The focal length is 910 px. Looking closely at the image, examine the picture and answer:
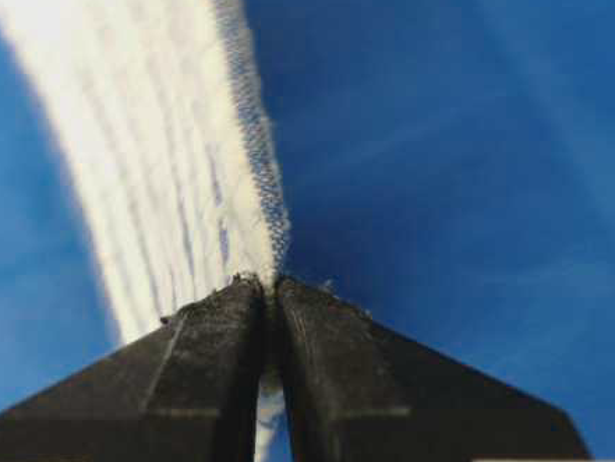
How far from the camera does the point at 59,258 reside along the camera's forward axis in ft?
1.106

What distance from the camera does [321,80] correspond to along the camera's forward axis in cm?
35.7

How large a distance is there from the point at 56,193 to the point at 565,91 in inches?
7.71

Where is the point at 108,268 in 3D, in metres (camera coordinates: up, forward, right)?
(-0.014, 0.331, -0.074)

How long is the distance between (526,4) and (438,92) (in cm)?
5.0

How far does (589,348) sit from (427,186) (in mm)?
80

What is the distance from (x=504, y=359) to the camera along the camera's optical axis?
31.0 cm

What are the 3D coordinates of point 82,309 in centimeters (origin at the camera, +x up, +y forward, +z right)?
(-2.9, 32.9, -8.3)

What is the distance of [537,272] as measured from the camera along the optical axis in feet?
1.048

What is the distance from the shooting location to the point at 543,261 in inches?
12.63

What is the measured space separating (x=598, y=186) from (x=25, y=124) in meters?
0.220

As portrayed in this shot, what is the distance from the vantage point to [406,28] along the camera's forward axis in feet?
1.187

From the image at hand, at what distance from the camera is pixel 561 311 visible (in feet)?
1.030

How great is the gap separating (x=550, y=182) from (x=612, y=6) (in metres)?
0.077

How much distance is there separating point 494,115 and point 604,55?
0.155ft

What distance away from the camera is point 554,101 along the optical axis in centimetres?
34.3

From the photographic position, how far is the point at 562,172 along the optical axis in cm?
33.3

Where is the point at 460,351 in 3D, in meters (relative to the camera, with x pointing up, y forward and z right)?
(-0.041, 0.312, 0.052)
